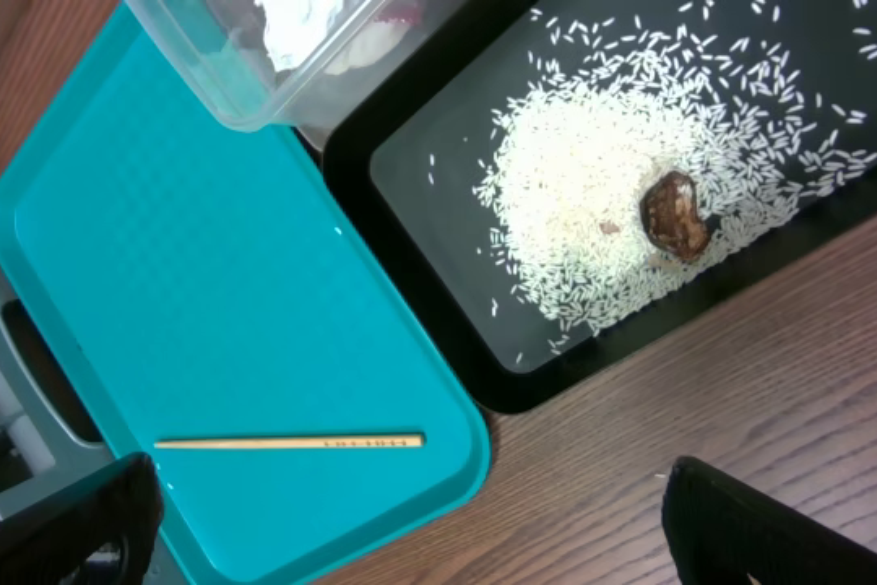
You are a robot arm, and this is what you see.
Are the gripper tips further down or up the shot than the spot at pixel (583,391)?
Down.
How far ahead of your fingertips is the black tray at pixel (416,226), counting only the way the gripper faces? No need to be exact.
Approx. 9 in.
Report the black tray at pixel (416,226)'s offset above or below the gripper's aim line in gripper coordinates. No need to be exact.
Down 1 in.
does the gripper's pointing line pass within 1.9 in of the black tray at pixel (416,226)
yes
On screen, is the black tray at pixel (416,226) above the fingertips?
Yes.
